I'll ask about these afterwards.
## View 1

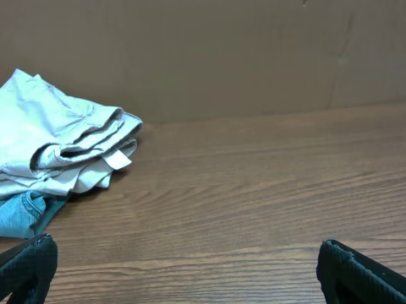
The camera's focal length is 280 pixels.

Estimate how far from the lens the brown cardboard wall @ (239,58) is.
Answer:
roughly 558 mm
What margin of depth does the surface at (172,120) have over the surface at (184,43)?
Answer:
roughly 89 mm
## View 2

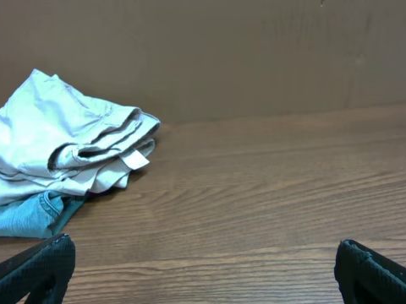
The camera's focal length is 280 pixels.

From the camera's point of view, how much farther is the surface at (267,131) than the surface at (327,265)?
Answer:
roughly 275 mm
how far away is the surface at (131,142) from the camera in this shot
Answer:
roughly 435 mm
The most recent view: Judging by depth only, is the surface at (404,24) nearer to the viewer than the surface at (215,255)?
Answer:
nope
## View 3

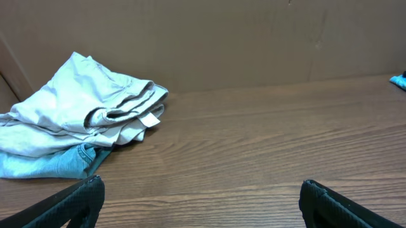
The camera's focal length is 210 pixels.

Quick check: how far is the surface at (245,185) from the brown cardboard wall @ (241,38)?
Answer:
roughly 393 mm
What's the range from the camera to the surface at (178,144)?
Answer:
roughly 401 mm
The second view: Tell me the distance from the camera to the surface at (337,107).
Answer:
roughly 623 mm
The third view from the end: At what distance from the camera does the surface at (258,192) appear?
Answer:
roughly 391 mm
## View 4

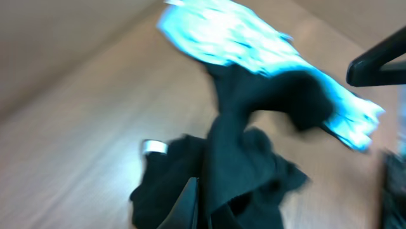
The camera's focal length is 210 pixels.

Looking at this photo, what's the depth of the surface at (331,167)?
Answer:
roughly 500 mm
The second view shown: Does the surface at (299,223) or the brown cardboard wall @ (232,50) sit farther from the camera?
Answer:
the brown cardboard wall @ (232,50)
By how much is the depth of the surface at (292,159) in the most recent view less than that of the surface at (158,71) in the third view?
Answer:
102 mm
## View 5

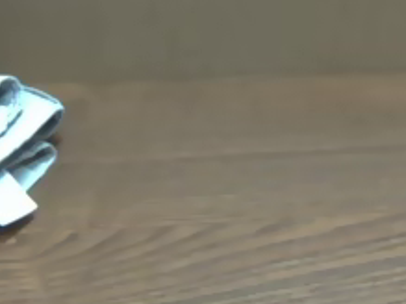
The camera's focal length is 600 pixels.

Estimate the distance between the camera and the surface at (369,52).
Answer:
roughly 631 mm
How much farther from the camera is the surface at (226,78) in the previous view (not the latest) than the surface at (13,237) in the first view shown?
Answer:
188 mm
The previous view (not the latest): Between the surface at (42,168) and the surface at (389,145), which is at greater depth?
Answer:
the surface at (389,145)
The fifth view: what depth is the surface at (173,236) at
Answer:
roughly 400 mm
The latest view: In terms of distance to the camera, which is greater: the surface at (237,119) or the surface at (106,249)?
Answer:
the surface at (237,119)
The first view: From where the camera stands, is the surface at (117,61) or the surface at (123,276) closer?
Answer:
the surface at (123,276)
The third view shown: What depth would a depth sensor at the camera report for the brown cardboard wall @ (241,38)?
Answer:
roughly 546 mm
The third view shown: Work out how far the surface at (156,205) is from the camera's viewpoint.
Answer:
roughly 286 mm
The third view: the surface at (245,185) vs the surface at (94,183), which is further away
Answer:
the surface at (245,185)
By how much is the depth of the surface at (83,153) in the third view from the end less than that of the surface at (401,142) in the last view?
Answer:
185 mm
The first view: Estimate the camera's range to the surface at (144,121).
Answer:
roughly 612 mm
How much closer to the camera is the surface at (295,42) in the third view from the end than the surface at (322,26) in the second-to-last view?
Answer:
189 mm
